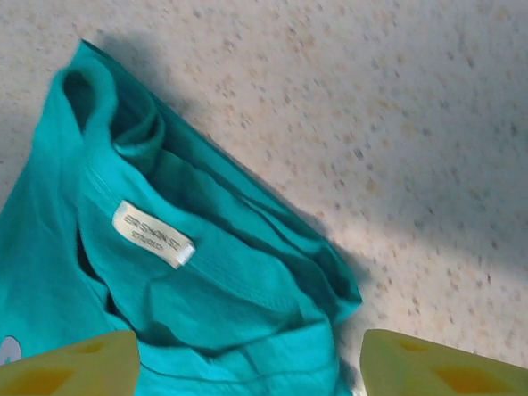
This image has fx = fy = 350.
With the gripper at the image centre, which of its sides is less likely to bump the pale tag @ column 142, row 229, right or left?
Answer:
right
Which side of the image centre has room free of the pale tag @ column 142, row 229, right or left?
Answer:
right
